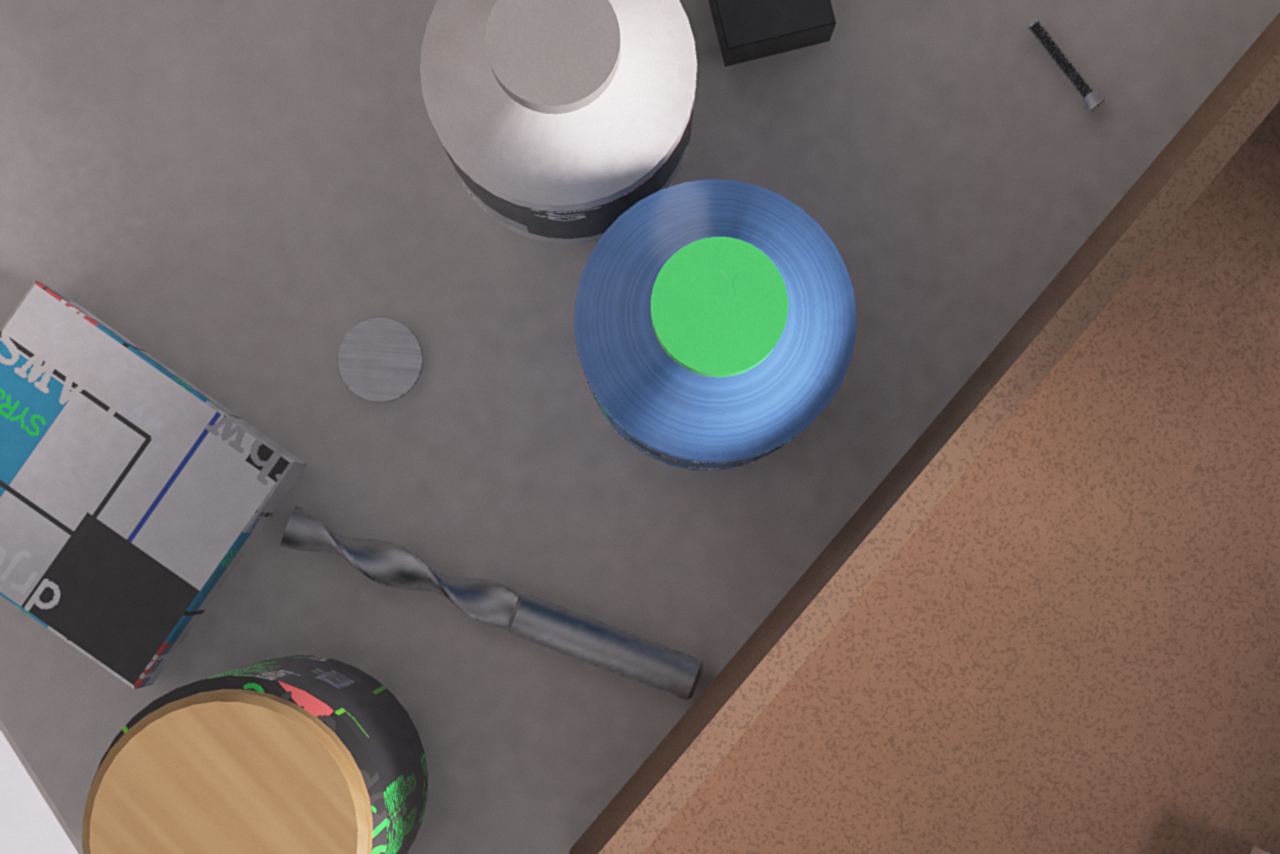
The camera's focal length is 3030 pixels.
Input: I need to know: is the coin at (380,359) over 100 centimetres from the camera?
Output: No.
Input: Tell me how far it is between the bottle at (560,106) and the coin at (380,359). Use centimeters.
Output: Around 14.8 centimetres.
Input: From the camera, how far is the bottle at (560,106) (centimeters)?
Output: Around 67.2 centimetres.
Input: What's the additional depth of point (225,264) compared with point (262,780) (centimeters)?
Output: Around 15.4 centimetres.
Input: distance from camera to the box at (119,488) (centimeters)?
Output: Around 77.1 centimetres.
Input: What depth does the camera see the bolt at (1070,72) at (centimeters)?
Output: Around 80.0 centimetres.
